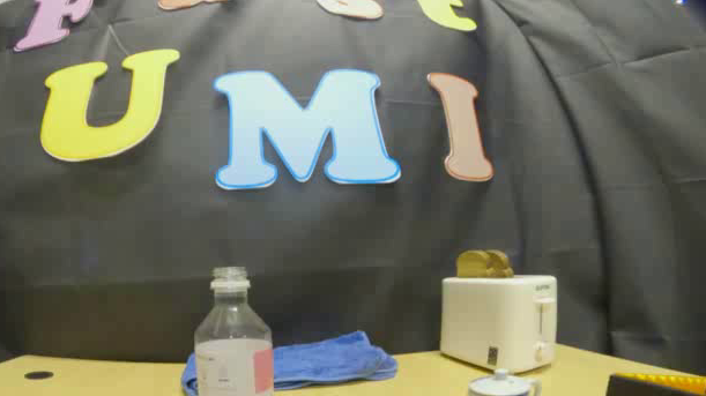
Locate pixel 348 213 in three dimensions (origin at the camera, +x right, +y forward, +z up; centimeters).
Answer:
(-0.9, 72.7, -3.3)

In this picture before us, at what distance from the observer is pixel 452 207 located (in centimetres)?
79.2

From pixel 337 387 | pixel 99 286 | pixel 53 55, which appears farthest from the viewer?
pixel 53 55

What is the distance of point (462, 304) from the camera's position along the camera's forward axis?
612 millimetres

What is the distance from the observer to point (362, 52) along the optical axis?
874 millimetres

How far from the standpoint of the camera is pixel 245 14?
33.34 inches

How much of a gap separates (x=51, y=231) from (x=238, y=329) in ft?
2.02

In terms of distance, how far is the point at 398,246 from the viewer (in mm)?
738

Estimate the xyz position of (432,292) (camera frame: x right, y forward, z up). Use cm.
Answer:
(17.2, 73.2, -21.0)

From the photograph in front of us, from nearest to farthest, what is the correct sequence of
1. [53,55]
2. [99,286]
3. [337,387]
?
[337,387] → [99,286] → [53,55]

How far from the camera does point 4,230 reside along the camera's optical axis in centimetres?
53.1

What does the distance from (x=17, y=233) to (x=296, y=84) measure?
0.72 m

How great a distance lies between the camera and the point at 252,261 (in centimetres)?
65.5

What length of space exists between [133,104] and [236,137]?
262 mm

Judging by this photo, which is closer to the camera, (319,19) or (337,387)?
(337,387)

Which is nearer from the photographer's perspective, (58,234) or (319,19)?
(58,234)

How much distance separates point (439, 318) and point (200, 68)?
81.1 cm

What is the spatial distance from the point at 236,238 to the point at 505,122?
757 mm

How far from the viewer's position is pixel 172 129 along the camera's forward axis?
696mm

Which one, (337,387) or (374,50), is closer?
(337,387)

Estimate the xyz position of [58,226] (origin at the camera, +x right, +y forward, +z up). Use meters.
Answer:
(-0.588, 0.574, -0.038)

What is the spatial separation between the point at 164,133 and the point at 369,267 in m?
0.52

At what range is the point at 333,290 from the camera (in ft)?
2.23
